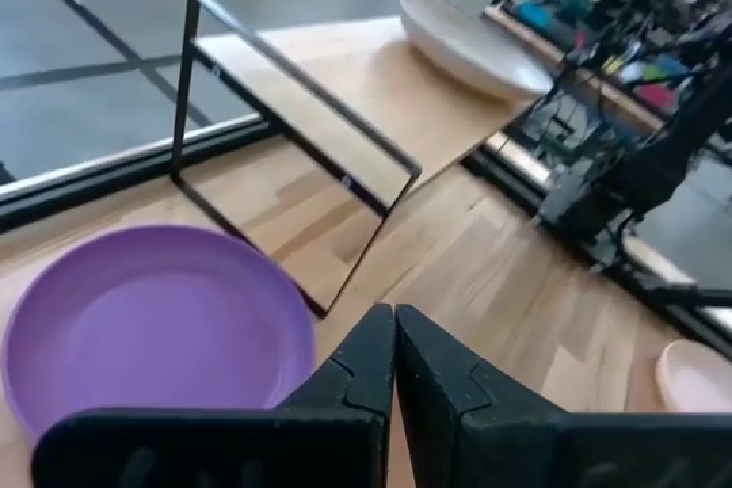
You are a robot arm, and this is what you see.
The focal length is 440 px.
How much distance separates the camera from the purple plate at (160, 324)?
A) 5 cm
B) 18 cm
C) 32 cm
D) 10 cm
C
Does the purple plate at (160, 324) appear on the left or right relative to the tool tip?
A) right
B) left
B
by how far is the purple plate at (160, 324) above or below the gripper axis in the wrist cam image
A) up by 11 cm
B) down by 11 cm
B
